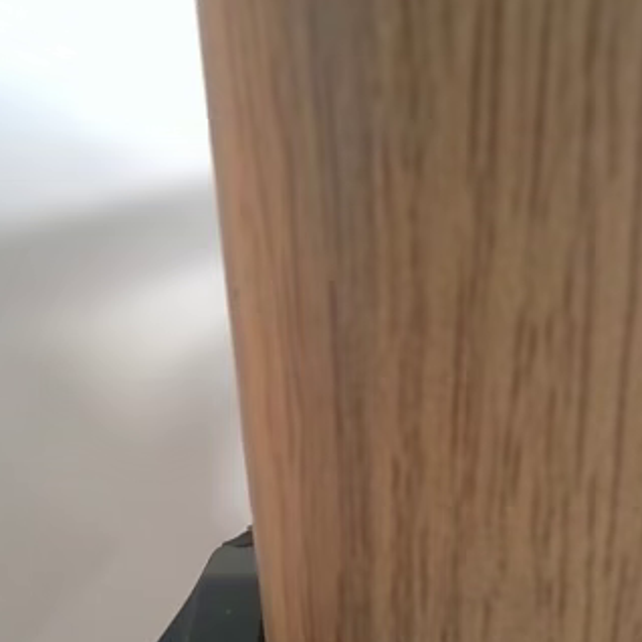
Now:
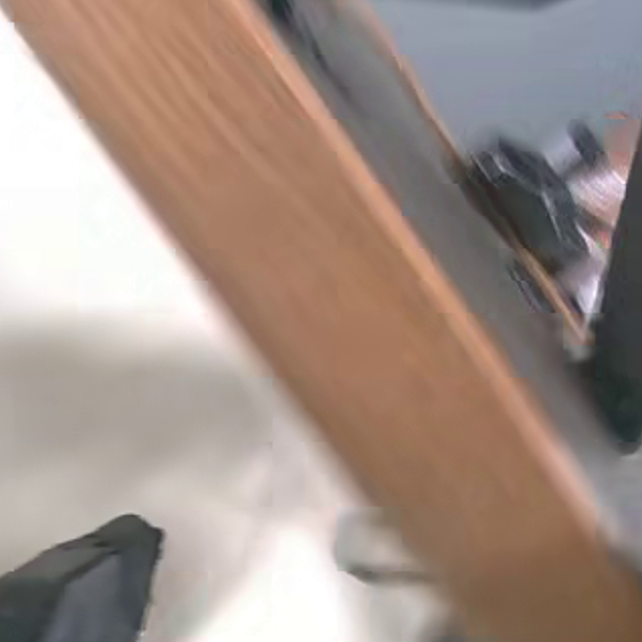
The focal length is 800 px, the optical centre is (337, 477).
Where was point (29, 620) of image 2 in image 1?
on the gripper
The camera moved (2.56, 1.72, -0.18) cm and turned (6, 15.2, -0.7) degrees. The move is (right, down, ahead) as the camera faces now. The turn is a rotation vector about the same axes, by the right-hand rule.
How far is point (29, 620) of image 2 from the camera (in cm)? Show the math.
Match in image 1: it moves with the camera, so can't triangulate
Depth by eye ≈ 7.2 cm
